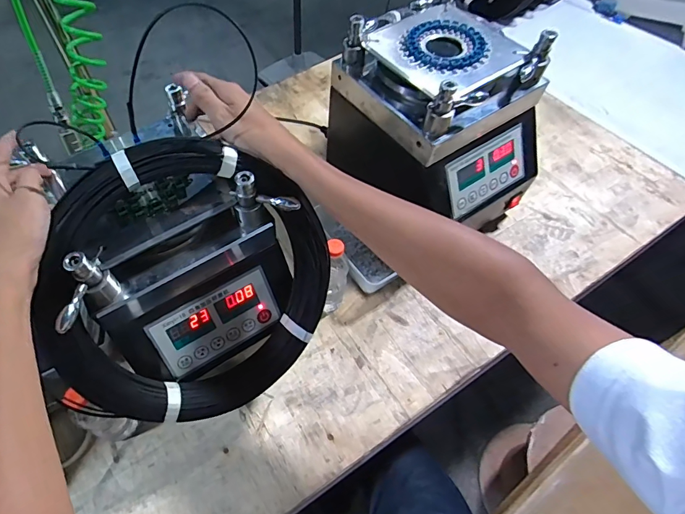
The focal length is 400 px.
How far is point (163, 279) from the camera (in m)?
0.416
